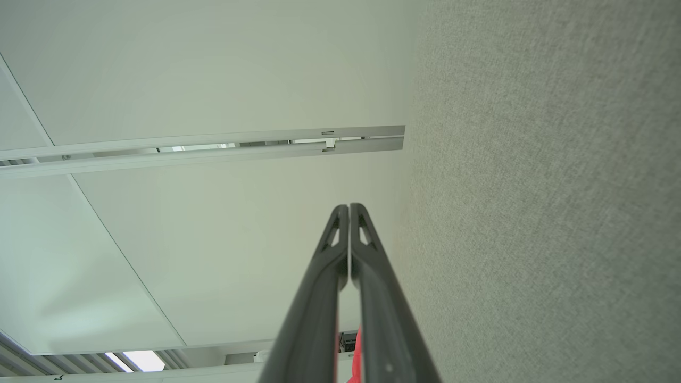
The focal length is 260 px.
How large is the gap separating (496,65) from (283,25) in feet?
1.84

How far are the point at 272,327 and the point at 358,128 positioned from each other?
39.82 inches

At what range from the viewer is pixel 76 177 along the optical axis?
750mm

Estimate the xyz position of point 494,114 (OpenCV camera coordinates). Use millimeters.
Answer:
(112, -55, 189)

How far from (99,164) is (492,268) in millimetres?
972

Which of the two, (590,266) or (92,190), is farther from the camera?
(92,190)

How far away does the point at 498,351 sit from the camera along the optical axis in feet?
0.64

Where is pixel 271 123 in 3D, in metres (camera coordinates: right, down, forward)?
(-0.188, -0.182, 0.720)

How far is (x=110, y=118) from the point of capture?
0.68 m

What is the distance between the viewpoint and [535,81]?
152mm

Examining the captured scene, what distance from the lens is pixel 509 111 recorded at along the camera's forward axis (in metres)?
0.17

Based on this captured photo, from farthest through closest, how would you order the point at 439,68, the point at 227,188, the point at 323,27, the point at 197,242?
the point at 197,242 → the point at 227,188 → the point at 323,27 → the point at 439,68

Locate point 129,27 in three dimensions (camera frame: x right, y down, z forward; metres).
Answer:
(-0.485, -0.373, 0.581)

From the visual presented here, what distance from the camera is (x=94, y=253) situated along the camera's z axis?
2.932ft

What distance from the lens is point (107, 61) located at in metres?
0.61

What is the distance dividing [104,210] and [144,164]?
0.828 ft

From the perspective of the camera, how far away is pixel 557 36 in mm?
136

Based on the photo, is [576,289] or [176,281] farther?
[176,281]

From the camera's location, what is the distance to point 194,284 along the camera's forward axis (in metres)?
1.02

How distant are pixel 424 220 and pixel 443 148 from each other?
0.10m

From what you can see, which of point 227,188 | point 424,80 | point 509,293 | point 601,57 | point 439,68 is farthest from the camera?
point 227,188

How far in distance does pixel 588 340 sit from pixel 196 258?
106.7 centimetres

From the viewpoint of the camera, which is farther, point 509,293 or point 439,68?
point 439,68
